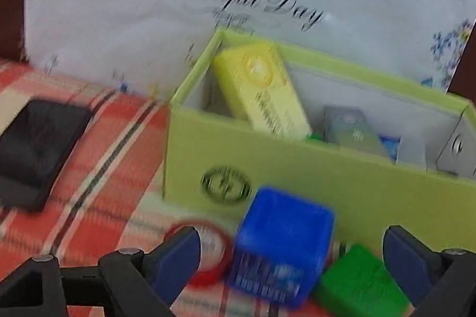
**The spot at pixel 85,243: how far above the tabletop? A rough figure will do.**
0 inches

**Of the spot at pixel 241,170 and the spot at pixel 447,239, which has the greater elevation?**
the spot at pixel 241,170

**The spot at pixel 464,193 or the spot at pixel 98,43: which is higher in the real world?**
the spot at pixel 464,193

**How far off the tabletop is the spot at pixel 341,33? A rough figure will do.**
4 inches

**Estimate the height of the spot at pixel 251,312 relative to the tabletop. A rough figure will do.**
0 inches

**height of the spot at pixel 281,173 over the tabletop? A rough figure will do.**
2 inches

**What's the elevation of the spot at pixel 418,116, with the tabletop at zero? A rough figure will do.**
2 inches

